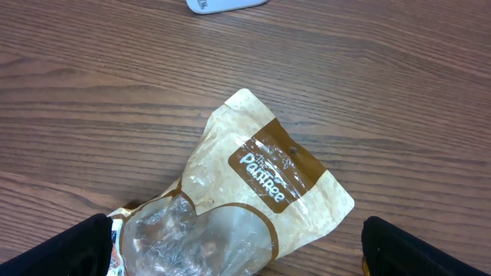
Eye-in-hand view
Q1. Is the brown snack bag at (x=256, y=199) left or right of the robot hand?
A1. right

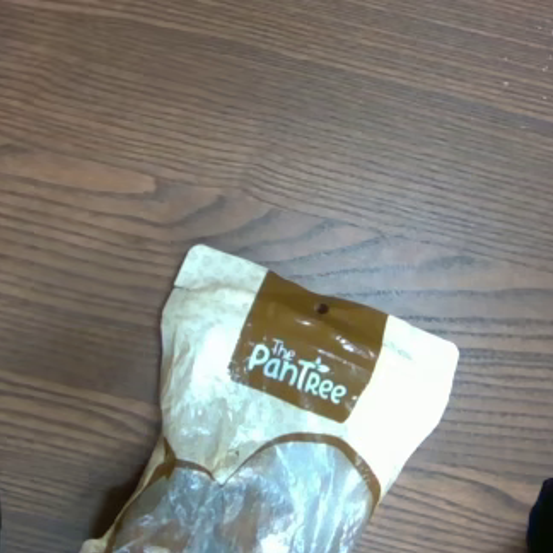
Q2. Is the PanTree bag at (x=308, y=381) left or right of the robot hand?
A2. right

